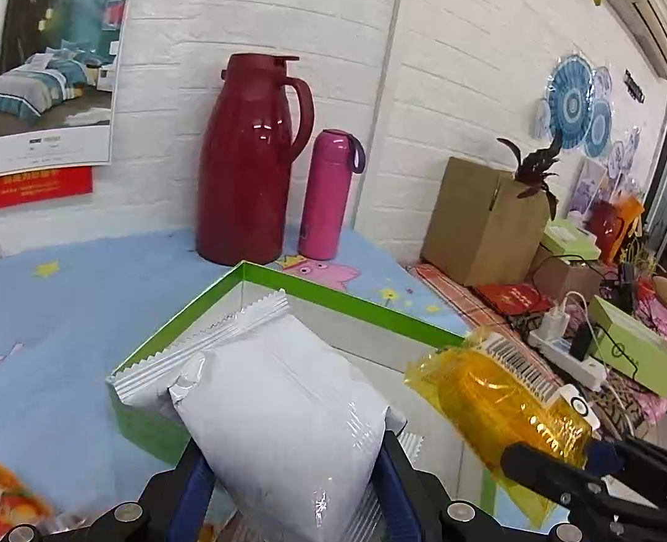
Q1. What is the distance between the camera and the spot at x=254, y=135?
(1) 0.469 m
(2) 0.258 m
A1. 1

Q2. How far is the spot at x=512, y=468 from me, looking through this camera?
(1) 0.503 m
(2) 0.266 m
(3) 0.141 m
A2. 3

Q3. Which is closer: the spot at x=291, y=529, the spot at x=434, y=385?
(1) the spot at x=434, y=385
(2) the spot at x=291, y=529
A3. 2

Q4. Estimate the distance that separates the spot at x=69, y=436 and the spot at x=512, y=468.
(1) 0.783 m
(2) 0.499 m
(3) 0.318 m
A4. 3

Q5. Which one is closer to the lens, the spot at x=538, y=470 or the spot at x=171, y=254, in this image?
(1) the spot at x=171, y=254
(2) the spot at x=538, y=470
A5. 2

Q6. Along the viewing direction, how far away is the spot at x=69, y=436?
(1) 0.842 m
(2) 0.445 m
(3) 0.236 m
(4) 0.125 m
A6. 3

Q7. Distance of the spot at x=434, y=385 relative to the spot at x=171, y=254?
(1) 1.018 m
(2) 0.464 m
(3) 2.233 m
(4) 0.212 m
A7. 2

Q8. Next, the distance between the spot at x=538, y=470 and the spot at x=291, y=529.
(1) 0.063 m
(2) 0.114 m
(3) 0.020 m
(4) 0.035 m
A8. 2

